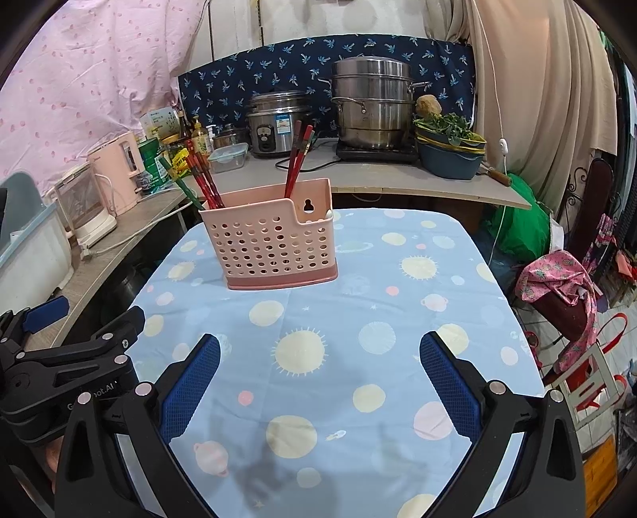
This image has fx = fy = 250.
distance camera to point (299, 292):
375mm
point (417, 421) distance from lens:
208mm
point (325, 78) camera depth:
857mm
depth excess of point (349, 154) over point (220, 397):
494mm
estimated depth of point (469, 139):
545mm
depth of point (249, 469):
182mm
